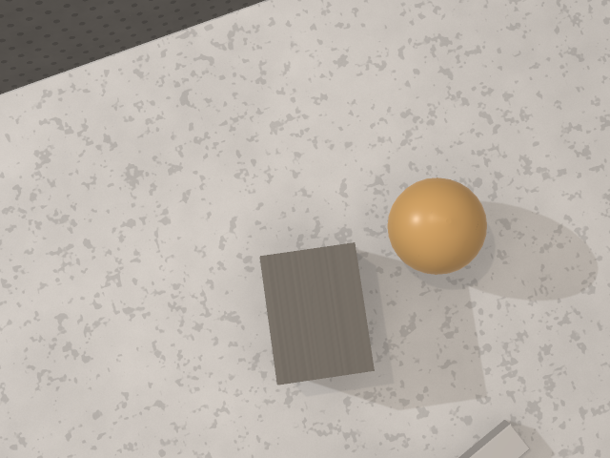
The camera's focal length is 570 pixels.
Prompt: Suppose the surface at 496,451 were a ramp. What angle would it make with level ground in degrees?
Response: 0

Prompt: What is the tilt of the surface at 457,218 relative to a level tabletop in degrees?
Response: 10

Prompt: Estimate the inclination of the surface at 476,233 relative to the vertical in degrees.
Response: 50

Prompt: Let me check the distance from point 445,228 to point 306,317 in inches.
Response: 3.5

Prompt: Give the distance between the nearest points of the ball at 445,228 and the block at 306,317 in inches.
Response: 0.9

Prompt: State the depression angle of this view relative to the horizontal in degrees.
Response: 85

